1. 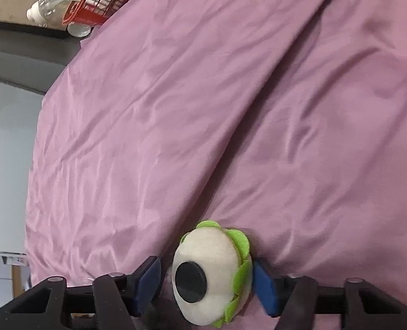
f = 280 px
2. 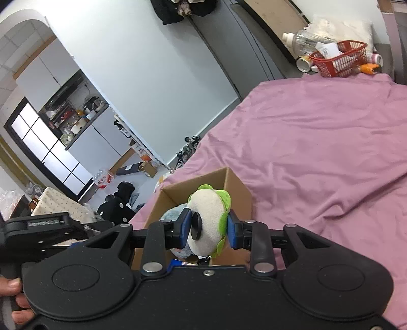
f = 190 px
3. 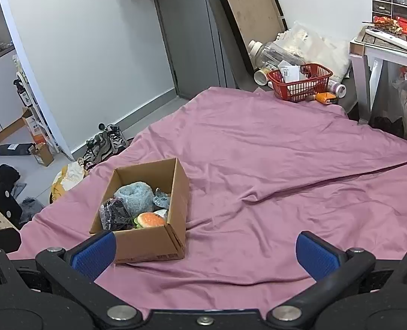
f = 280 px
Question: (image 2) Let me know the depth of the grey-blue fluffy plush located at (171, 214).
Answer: 31.4 cm

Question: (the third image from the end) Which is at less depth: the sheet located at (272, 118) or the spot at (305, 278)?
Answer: The spot at (305, 278)

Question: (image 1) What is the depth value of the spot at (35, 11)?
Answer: 49.5 cm

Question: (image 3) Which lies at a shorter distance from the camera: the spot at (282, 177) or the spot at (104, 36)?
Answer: The spot at (282, 177)

